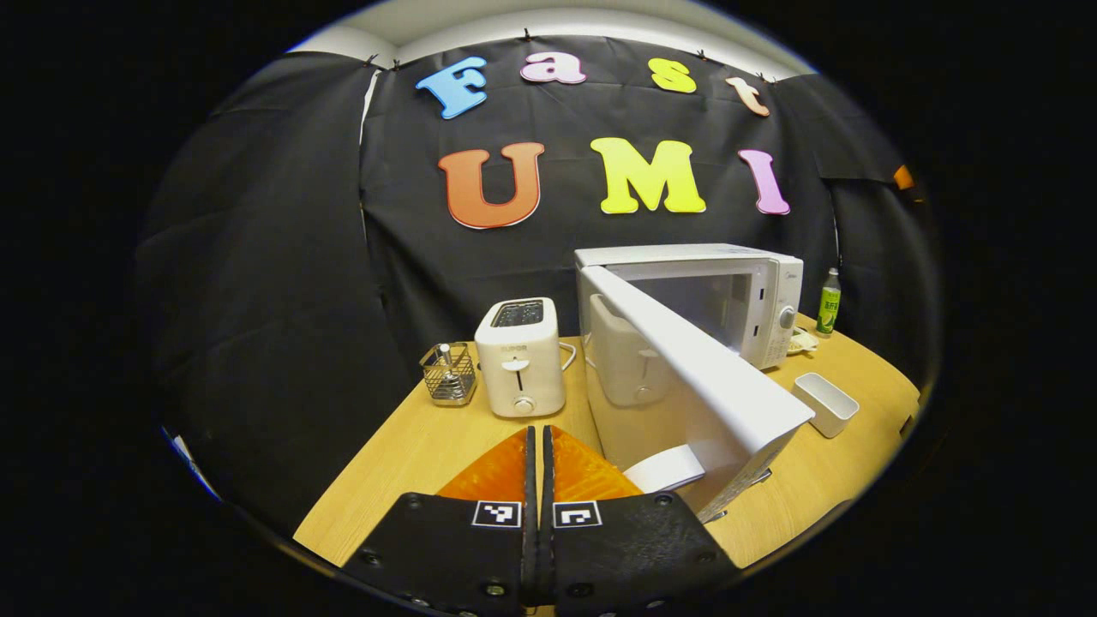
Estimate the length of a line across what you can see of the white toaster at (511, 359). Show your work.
True span ≈ 11.5 cm
Edge pixels: (478, 364), (560, 354)
Span in the image = √((560 − 478)² + (364 − 354)²) = 83 px
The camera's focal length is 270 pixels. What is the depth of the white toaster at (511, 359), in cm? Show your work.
Depth = focal length × true span ÷ span in the image = 270 × 11.5 ÷ 83 = 37.4 cm
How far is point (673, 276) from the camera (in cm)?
35.8
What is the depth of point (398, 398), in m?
0.729
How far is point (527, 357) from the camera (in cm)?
35.9
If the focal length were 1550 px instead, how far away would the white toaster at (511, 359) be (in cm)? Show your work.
Depth = focal length × true span ÷ span in the image = 1550 × 11.5 ÷ 83 = 214.8 cm
